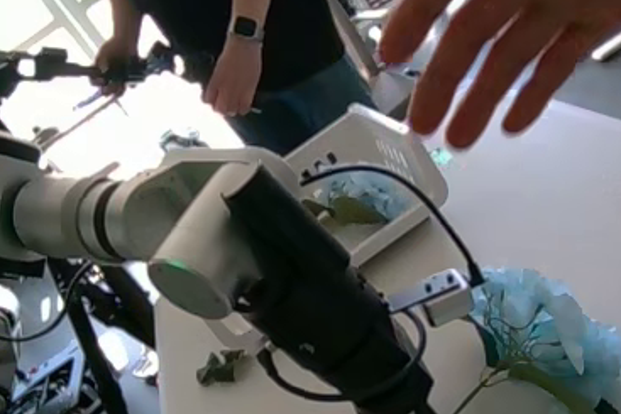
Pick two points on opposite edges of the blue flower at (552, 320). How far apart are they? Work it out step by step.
Real span ≈ 7.0 cm
Opposite edges: (536, 365), (565, 287)
Apparent span = √((565 − 536)² + (365 − 287)²) = 83 px
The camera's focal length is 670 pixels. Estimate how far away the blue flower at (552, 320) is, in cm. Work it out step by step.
Distance from the camera = focal length × real span ÷ apparent span = 670 × 7.0 ÷ 83 = 56.5 cm
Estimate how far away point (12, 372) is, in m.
2.742
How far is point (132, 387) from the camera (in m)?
2.275
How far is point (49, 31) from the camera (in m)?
4.222
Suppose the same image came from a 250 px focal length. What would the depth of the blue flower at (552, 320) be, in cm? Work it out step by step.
Distance from the camera = focal length × real span ÷ apparent span = 250 × 7.0 ÷ 83 = 21.1 cm
